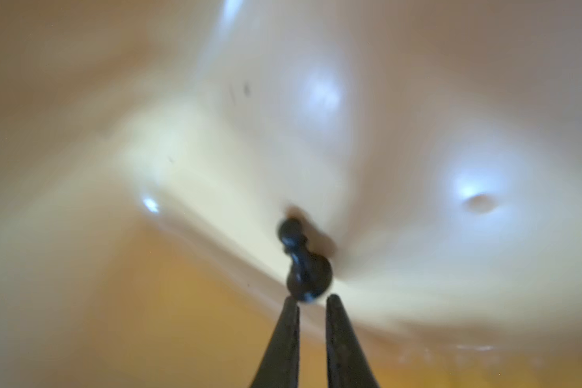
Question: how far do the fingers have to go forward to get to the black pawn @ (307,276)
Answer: Looks like 7 mm.

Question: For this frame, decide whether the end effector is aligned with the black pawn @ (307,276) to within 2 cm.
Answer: yes

